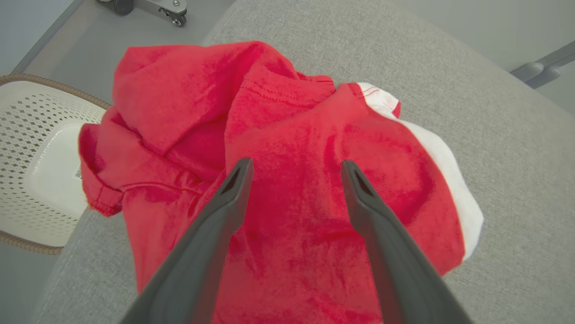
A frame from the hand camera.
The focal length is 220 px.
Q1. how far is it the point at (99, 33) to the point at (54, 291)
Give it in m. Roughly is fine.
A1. 0.68 metres.

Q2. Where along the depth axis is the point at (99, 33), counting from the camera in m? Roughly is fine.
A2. 0.55 metres.

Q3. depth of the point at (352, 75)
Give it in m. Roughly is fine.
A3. 0.17 metres.

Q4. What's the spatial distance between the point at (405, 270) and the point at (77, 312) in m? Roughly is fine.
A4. 0.17 metres.

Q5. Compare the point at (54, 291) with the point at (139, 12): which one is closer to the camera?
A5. The point at (54, 291).

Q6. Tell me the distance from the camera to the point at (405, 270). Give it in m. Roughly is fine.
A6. 0.06 metres.

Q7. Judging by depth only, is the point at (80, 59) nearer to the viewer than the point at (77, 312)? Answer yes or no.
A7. No.

